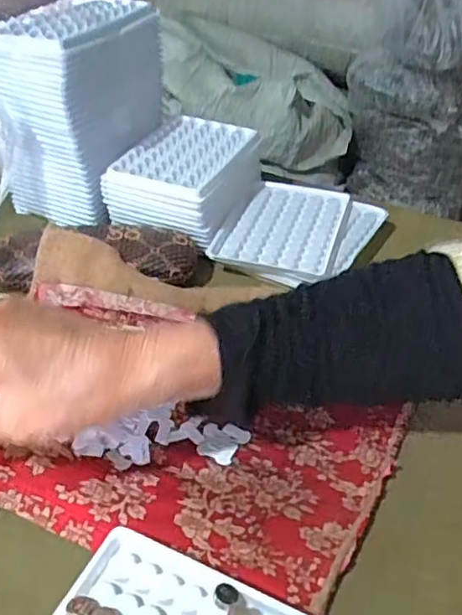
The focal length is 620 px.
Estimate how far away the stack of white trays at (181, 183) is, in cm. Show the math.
Opposite edges: (100, 180), (261, 180)
Real size ≈ 14.1 cm
Size in the image = 261 - 100 = 161 px
Depth = focal length · real size / size in the image = 620 · 14.1 / 161 = 54.3 cm
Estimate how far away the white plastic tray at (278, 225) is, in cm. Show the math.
Opposite edges: (224, 222), (339, 243)
Real size ≈ 9.9 cm
Size in the image = √((339 - 224)² + (243 - 222)²) = 117 px
Depth = focal length · real size / size in the image = 620 · 9.9 / 117 = 52.5 cm
